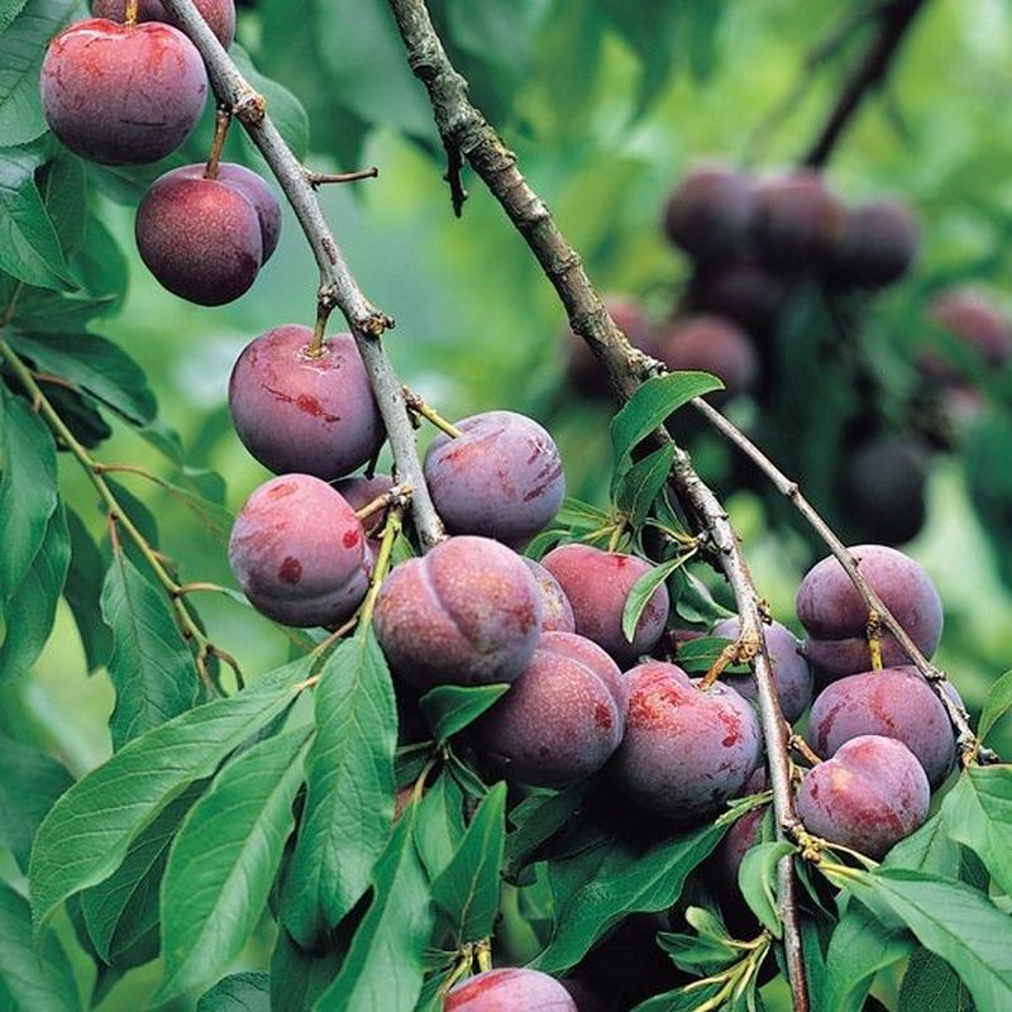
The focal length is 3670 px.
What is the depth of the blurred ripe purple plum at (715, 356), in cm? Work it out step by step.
Edge pixels: (666, 328), (757, 376)
Real size ≈ 5.8 cm
Apparent size = sqrt((757 - 666)^2 + (376 - 328)^2) = 103 px
Depth = focal length * real size / apparent size = 3670 * 5.8 / 103 = 206.7 cm
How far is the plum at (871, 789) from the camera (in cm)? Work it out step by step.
Edge pixels: (810, 833), (913, 754)
Real size ≈ 3.7 cm
Apparent size = sqrt((913 - 810)^2 + (833 - 754)^2) = 130 px
Depth = focal length * real size / apparent size = 3670 * 3.7 / 130 = 104.5 cm
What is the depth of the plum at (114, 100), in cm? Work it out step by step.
Edge pixels: (40, 91), (208, 91)
Real size ≈ 4.9 cm
Apparent size = 208 - 40 = 168 px
Depth = focal length * real size / apparent size = 3670 * 4.9 / 168 = 107.0 cm
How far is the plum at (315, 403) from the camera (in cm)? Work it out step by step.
Edge pixels: (304, 326), (304, 474)
Real size ≈ 4.3 cm
Apparent size = 474 - 326 = 148 px
Depth = focal length * real size / apparent size = 3670 * 4.3 / 148 = 106.6 cm
